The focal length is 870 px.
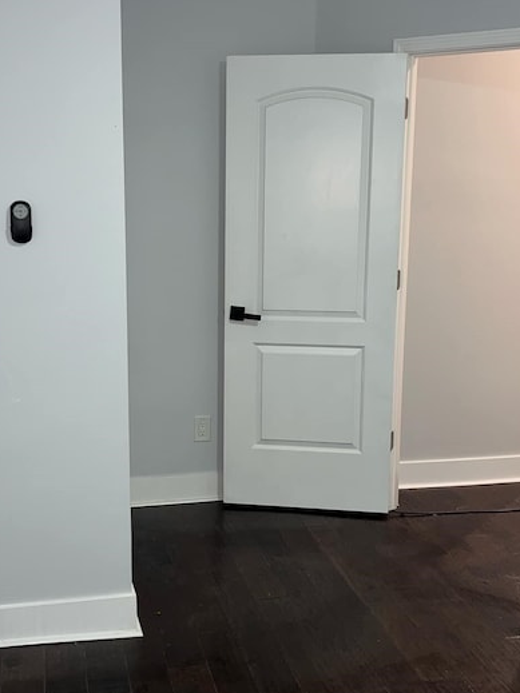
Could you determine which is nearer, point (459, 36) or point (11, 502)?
point (11, 502)

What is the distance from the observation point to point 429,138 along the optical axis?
3.99 meters

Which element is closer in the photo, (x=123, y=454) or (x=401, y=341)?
(x=123, y=454)

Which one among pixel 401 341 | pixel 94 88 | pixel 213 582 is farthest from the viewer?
pixel 401 341

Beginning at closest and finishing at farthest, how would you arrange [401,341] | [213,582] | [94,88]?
1. [94,88]
2. [213,582]
3. [401,341]

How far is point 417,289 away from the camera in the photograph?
13.5 feet

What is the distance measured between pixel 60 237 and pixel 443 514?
2.25 meters

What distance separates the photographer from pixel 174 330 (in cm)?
396

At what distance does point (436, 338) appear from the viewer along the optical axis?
4166 millimetres

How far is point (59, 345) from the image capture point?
2709 mm

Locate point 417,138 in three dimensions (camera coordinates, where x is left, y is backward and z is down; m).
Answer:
(-0.72, -3.98, -0.95)

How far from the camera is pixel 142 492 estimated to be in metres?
4.02

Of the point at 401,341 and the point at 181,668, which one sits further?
the point at 401,341

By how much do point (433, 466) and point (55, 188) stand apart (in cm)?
246

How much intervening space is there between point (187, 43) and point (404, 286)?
143cm

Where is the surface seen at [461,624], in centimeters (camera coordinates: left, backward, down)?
(-69, -303, 95)

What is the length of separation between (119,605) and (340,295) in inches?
63.6

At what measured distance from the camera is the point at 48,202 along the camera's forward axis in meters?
2.62

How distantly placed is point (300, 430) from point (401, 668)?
133 centimetres

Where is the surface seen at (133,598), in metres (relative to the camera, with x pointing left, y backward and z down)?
(0.42, -2.91, 0.84)

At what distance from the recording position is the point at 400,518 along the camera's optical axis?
12.9 ft

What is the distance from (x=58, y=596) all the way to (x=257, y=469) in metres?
1.30

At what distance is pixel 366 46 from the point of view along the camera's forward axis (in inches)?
148
